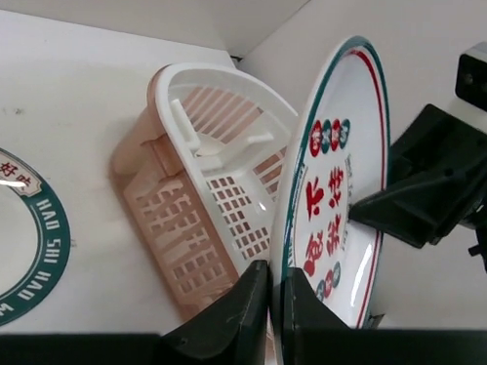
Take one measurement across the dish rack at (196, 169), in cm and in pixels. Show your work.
Real size ≈ 30.8 cm
Edge pixels: (171, 293), (219, 66)
Size in pixels = √((219 − 171)² + (293 − 66)²) = 232 px
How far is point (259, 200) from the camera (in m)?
0.721
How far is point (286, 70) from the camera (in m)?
0.915
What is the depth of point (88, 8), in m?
0.553
